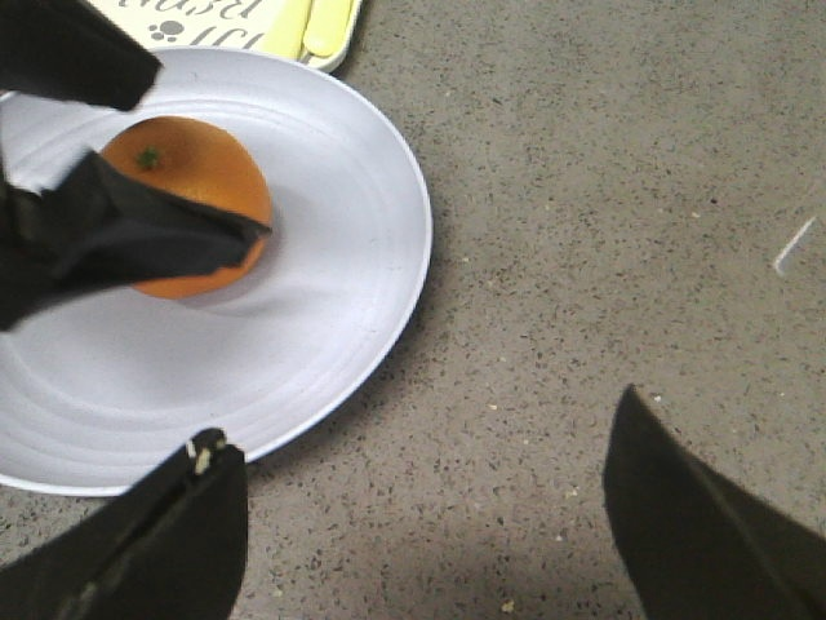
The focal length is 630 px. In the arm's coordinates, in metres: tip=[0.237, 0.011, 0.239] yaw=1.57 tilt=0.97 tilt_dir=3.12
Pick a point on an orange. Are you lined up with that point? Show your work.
Orange: pixel (187, 158)
Spot straight below the gripper: (416, 597)
Gap right in the picture ≈ -0.083 m
Gap up in the picture ≈ 0.140 m
Picture right, in the arm's axes = (cos(yaw), sin(yaw)) = (cos(1.57), sin(1.57)) = (0.001, 1.000)
Picture up, in the arm's axes = (-sin(yaw), cos(yaw)) = (-1.000, 0.001)
Move = gap right × picture right + gap up × picture up = -0.083 × (0.001, 1.000) + 0.140 × (-1.000, 0.001) = (-0.140, -0.083) m
Target = tip + move = (0.237, 0.011) + (-0.140, -0.083) = (0.097, -0.072) m
Distance to move = √((-0.140)² + (-0.083)²) = 0.163 m
Lined up (within 0.02 m)? 0.163 ≥ 0.02, so no
